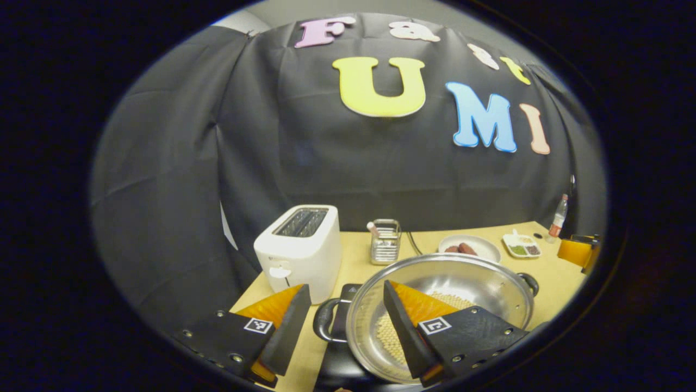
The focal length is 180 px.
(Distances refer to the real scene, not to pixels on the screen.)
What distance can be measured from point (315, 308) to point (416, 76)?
0.867 metres

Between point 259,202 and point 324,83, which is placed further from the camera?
point 259,202

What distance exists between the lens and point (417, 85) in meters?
0.467

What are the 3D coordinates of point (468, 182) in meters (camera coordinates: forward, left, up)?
(0.569, -0.480, 0.080)

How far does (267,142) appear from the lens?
0.578 metres

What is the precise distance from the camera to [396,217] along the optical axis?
2.119ft

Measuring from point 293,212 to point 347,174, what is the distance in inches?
10.51

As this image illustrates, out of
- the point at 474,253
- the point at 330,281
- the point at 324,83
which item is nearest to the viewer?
the point at 330,281

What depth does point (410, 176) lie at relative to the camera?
59.1 cm

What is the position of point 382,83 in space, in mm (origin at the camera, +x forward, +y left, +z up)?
(485, -125, 475)

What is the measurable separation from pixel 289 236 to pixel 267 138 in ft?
1.580

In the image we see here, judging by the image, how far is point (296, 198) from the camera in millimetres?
656

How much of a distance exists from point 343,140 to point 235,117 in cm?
48.3

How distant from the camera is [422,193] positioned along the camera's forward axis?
606 millimetres

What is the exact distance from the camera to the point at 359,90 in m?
0.500

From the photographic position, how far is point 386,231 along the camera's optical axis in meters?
0.496

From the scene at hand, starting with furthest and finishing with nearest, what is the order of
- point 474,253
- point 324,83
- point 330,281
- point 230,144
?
point 230,144 → point 324,83 → point 474,253 → point 330,281

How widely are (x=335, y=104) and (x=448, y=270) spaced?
628 millimetres

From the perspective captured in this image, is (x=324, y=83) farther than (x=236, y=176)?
No

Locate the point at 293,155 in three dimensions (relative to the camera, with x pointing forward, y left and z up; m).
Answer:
(0.597, 0.200, 0.184)

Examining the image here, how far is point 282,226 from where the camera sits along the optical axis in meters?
0.339

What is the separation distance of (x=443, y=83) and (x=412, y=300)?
29.94 inches
